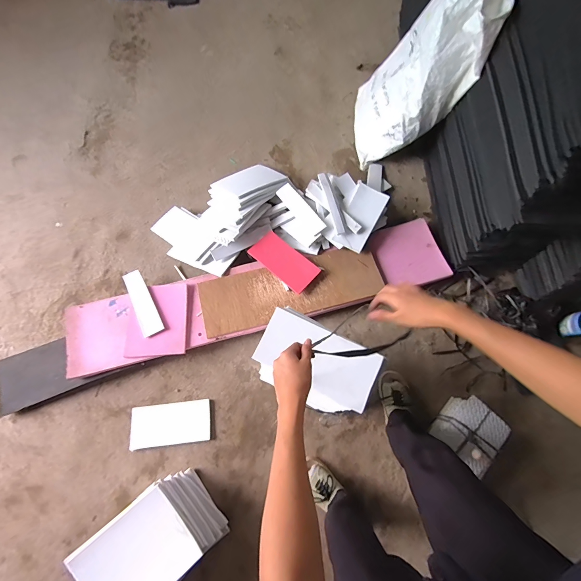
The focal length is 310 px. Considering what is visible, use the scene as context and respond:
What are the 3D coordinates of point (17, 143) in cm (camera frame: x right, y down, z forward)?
(-132.5, -71.4, 151.4)

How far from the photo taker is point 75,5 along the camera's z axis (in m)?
1.835

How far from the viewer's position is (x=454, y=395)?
116.4cm

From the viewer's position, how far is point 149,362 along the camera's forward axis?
1.155 meters

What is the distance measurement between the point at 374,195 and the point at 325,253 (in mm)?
304

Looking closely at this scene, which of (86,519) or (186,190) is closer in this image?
(86,519)

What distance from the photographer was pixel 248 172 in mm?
1385

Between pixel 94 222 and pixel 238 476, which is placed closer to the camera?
pixel 238 476

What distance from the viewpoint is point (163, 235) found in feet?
4.267

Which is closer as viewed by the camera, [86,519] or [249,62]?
[86,519]

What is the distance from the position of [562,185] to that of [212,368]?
118.4 cm

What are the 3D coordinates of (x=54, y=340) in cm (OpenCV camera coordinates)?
(-86.6, 18.5, 114.7)

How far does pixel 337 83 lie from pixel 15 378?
1.929m

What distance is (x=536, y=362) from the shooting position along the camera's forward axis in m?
0.359

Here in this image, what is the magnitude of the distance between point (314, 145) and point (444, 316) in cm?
130.9

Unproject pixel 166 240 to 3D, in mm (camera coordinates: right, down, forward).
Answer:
(-512, -206, 1291)

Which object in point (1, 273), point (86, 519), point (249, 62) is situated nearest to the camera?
point (86, 519)

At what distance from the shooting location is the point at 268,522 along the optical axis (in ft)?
1.055

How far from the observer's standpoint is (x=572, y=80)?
73.1 cm

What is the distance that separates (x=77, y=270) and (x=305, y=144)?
1.172m

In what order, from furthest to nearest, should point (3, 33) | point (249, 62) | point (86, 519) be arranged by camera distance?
point (3, 33) → point (249, 62) → point (86, 519)

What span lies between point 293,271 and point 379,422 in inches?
24.61

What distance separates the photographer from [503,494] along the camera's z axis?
114.8 cm
